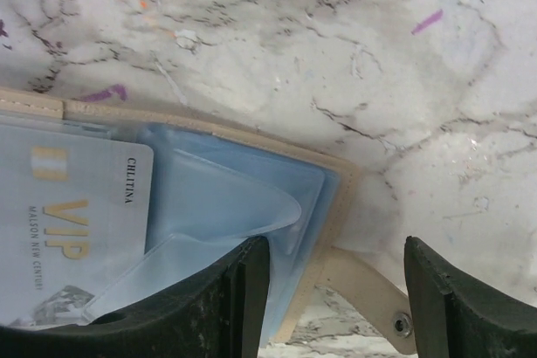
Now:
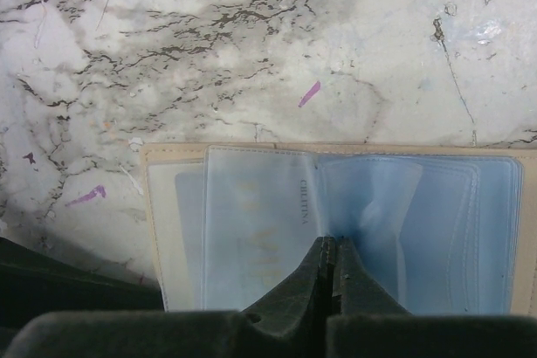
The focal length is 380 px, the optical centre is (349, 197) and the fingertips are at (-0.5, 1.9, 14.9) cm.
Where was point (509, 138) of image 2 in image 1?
out of view
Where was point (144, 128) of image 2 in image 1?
[202, 20]
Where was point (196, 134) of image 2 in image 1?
[277, 42]
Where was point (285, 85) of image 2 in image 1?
[403, 5]
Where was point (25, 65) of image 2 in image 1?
out of view
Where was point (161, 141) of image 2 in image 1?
[225, 41]
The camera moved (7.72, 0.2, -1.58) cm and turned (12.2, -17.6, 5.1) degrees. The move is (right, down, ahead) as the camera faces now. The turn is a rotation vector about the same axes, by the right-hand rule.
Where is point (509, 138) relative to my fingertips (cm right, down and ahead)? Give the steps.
Match in image 1: out of view, so can't triangulate
Depth ≈ 13.0 cm
Right of the camera = (x − centre x) × depth / focal length = (509 − 349) × 13.0 / 380 = 5.5 cm
Down from the camera = (y − centre y) × depth / focal length = (138 − 197) × 13.0 / 380 = -2.0 cm
From the fingertips = (right, down, depth) − fingertips = (5.5, -2.0, 13.0) − (-0.5, 1.9, 14.9) = (6.0, -3.9, -1.9) cm
Between the fingers? no
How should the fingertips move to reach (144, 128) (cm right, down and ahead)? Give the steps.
Match in image 1: (202, 20)
Lens distortion: small
Corrected for the turn = (202, 20) rotated by (-12.2, 17.6, -5.1) degrees = (321, 126)
Parallax in x = 321 − 144 = 177 px
Pixels from centre = 321 − 349 = -28 px
Depth = (focal length × move right − pixels from centre × move ahead) / parallax = (380 × 7.72 − (-28) × (-1.58)) / 177 = (2933.6 − 44.24) / 177 = 2889.36 / 177 = 16.3 cm
Right of the camera = (x − centre x) × depth / focal length = (144 − 349) × 16.3 / 380 = -8.8 cm
Down from the camera = (y − centre y) × depth / focal length = (128 − 197) × 16.3 / 380 = -3.0 cm
From the fingertips = (right, down, depth) − fingertips = (-8.8, -3.0, 16.3) − (-0.5, 1.9, 14.9) = (-8.3, -4.9, 1.4) cm
Between the fingers? no
